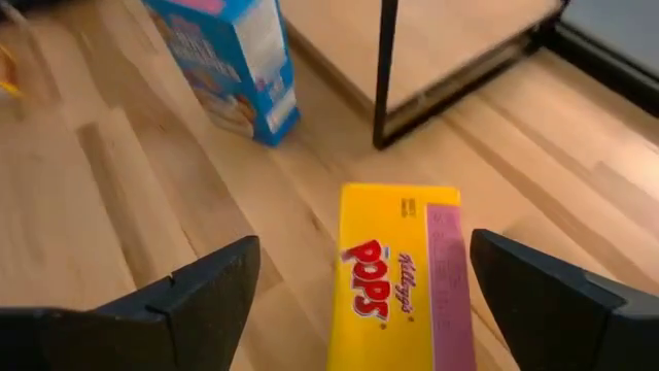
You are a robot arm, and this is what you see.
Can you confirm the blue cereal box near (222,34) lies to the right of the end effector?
No.
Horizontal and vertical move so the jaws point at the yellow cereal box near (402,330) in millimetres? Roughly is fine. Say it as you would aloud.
Right by nine millimetres, down by nineteen millimetres.
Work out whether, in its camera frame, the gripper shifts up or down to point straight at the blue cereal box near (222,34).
Up.
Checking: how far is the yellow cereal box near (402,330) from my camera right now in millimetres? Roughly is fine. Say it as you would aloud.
Ninety-eight millimetres.
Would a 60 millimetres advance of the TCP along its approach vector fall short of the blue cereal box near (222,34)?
Yes.
